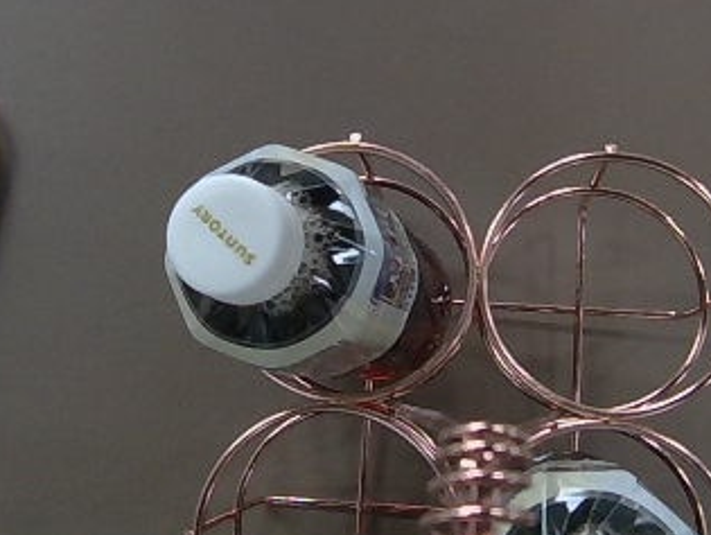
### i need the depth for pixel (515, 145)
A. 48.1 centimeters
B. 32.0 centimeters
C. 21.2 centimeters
A

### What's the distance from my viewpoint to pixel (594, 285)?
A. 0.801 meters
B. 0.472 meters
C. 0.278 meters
B

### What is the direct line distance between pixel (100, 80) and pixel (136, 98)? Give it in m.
0.019 meters

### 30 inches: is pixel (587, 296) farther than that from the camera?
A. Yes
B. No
B

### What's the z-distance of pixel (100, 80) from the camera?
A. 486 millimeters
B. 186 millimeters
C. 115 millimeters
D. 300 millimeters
A

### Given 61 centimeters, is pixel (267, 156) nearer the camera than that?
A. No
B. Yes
B

